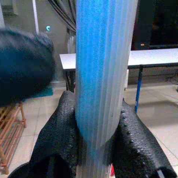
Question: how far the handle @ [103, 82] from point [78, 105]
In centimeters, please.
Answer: That's roughly 1.4 cm.

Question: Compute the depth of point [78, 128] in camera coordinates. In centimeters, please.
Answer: That's 6.5 cm.

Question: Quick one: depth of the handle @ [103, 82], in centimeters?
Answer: Close to 5.6 cm.

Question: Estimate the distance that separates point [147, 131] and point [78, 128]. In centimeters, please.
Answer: 3.1 cm or so.

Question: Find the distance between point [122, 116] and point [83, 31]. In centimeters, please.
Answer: Estimated: 4.2 cm.

